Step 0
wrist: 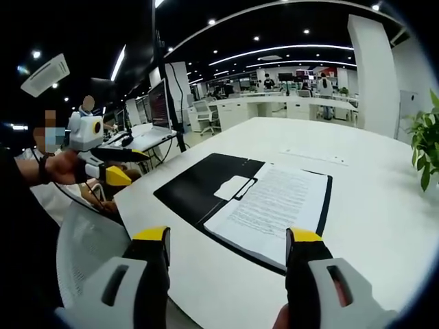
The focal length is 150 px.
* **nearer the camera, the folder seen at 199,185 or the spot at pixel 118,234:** spot at pixel 118,234
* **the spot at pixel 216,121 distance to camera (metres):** 3.44
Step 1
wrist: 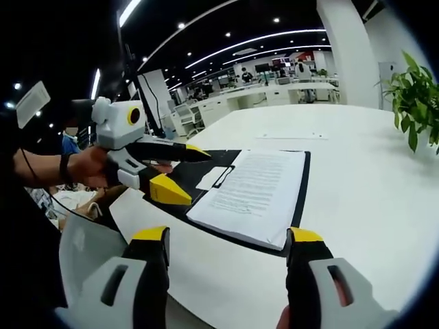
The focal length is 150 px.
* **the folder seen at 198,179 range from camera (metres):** 0.44
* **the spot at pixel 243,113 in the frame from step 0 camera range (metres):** 2.62
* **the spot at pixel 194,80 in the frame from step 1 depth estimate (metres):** 4.94
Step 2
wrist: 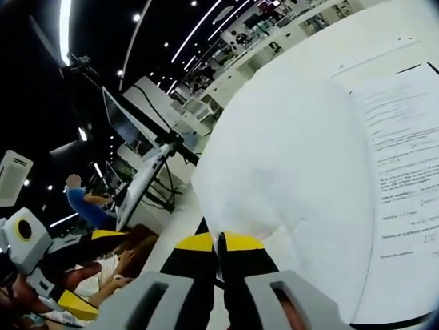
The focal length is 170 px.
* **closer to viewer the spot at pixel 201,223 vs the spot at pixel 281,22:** spot at pixel 201,223
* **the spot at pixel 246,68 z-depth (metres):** 2.41
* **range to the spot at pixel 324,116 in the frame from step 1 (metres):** 0.59
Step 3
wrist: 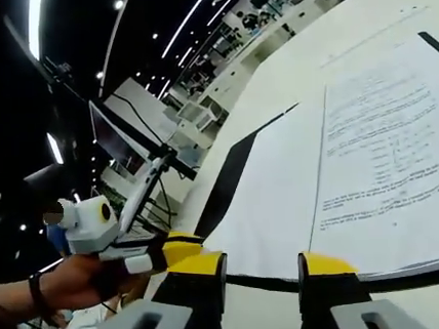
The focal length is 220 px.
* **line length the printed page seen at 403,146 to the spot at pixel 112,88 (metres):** 5.54
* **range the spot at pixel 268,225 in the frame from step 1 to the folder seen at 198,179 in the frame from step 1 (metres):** 0.27
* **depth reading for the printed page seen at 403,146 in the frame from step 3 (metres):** 0.13
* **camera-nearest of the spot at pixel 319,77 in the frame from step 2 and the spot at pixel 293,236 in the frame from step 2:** spot at pixel 293,236 in the frame from step 2
